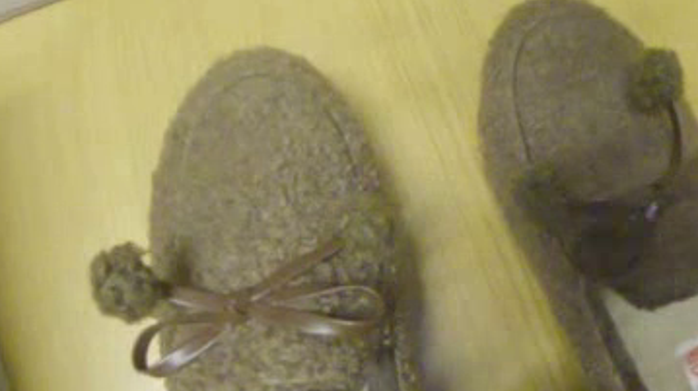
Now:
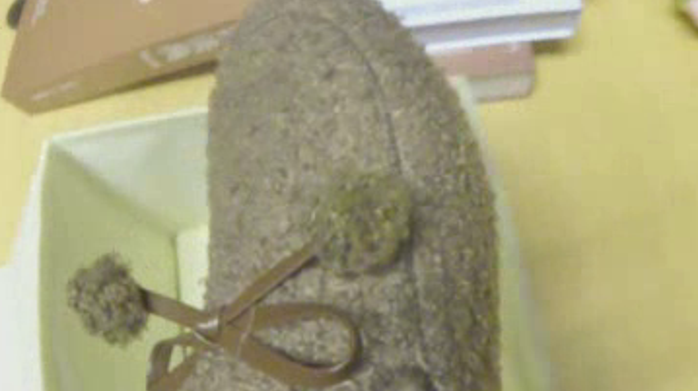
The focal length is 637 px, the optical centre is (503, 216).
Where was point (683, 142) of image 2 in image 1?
[298, 18]
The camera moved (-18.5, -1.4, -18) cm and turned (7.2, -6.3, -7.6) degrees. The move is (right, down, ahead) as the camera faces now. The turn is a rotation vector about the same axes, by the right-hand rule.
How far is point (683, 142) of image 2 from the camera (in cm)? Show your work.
Match in image 1: (298, 18)
Lens distortion: too large to triangulate
Estimated depth ≈ 46.3 cm
